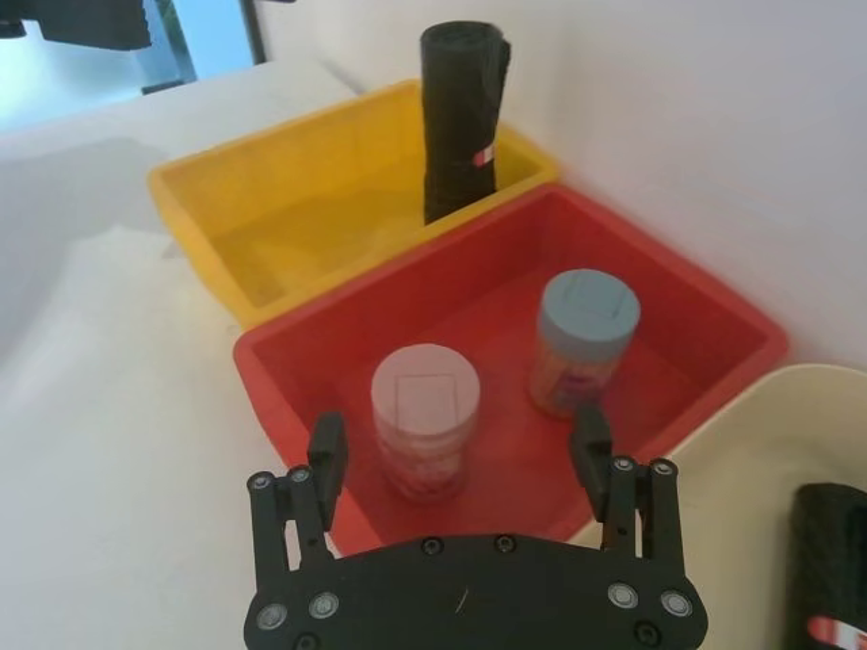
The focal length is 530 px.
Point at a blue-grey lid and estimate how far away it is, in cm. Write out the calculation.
Position in the image: (588, 312)
Edges: (542, 304), (634, 327)
Size in the image = √((634 - 542)² + (327 - 304)²) = 95 px
Physical size ≈ 4.6 cm
Distance = focal length × physical size / size in the image = 530 × 4.6 / 95 = 25.7 cm
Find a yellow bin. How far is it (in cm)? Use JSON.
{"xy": [285, 210], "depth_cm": 44.5}
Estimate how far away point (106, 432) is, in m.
0.320
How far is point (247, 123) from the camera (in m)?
0.530
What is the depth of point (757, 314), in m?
0.285
